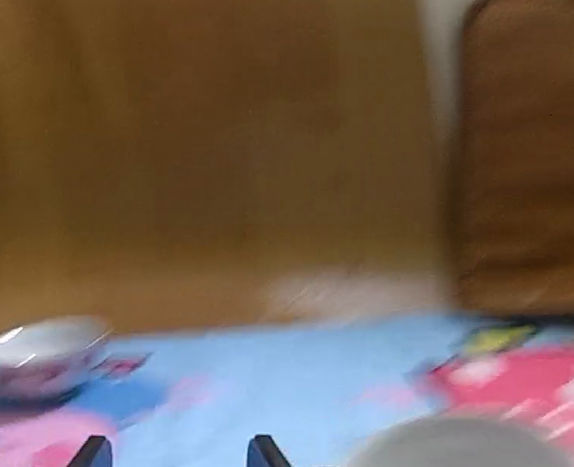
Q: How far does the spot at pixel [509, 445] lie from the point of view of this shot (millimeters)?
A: 186 millimeters
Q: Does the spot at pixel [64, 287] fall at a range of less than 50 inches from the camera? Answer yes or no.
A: yes
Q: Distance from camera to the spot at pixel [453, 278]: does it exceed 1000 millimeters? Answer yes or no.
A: no
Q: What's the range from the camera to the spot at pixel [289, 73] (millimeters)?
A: 502 millimeters
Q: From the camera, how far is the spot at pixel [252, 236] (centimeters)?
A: 53.3 centimeters
